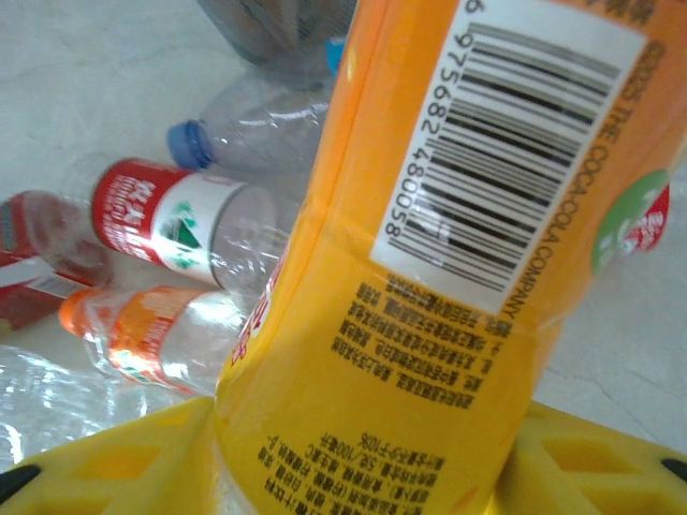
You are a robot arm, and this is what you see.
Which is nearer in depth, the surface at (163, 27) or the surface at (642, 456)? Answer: the surface at (642, 456)
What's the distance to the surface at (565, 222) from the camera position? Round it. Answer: about 5 cm
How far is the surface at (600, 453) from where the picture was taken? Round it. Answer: about 7 cm
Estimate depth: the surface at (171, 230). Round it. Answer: about 23 cm
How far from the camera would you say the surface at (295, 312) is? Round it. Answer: about 6 cm
